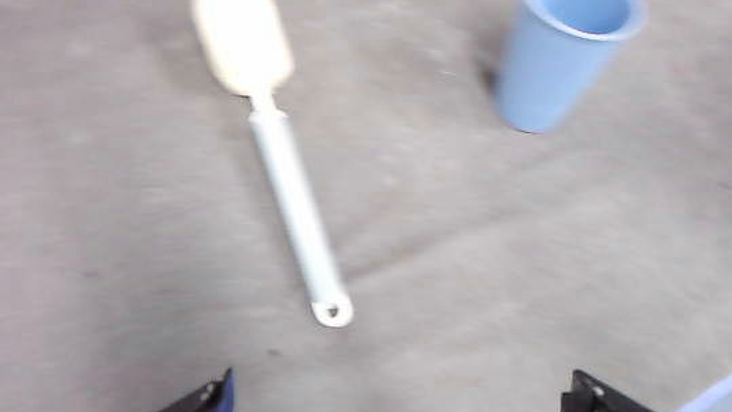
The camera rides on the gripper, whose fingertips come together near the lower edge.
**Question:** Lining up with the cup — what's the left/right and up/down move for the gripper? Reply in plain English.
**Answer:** In the plane normal to the approach direction, the tool must move to align with the cup by 0.127 metres right and 0.090 metres up.

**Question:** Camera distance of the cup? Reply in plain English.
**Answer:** The cup appears at a camera distance of 0.443 metres.

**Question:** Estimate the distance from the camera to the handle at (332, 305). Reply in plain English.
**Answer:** The camera's distance to the handle comes out to 0.388 metres.

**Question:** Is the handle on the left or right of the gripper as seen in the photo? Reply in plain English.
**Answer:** The handle is positioned to the gripper's left.

